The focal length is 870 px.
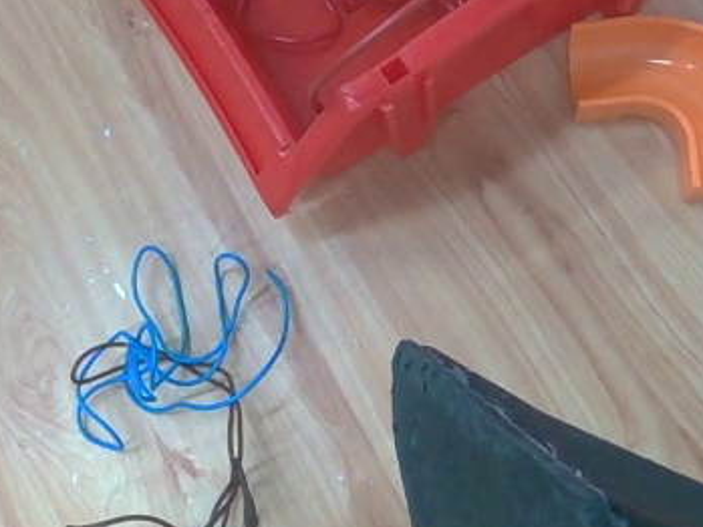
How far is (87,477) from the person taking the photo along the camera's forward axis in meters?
0.336

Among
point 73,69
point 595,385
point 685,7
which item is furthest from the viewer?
point 73,69

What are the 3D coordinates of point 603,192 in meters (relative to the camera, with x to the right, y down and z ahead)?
(0.087, -0.026, 0.337)

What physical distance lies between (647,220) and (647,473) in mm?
249

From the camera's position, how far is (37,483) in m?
0.337

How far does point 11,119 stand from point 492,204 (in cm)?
21.1

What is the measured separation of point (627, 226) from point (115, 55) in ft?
0.711

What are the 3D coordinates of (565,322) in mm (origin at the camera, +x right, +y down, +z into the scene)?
(72, 21, 329)

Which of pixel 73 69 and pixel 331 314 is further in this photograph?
pixel 73 69

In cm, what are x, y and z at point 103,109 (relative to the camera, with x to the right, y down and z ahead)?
(-10.9, -6.8, 36.7)

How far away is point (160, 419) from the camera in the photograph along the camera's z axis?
338mm

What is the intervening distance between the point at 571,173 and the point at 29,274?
21.9 centimetres

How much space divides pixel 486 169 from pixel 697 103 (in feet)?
0.232

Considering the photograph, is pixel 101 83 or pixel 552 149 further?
pixel 101 83

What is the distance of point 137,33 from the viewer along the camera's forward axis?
14.65 inches

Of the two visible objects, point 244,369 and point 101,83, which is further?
point 101,83

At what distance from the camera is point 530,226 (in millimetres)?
337

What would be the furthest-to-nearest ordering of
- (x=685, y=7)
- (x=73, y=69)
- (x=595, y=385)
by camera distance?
(x=73, y=69) > (x=685, y=7) > (x=595, y=385)

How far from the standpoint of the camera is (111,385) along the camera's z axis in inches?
13.47

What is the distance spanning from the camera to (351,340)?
13.21 inches

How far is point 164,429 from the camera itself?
33.6 cm

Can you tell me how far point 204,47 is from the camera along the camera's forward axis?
1.054ft

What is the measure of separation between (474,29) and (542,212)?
0.296ft
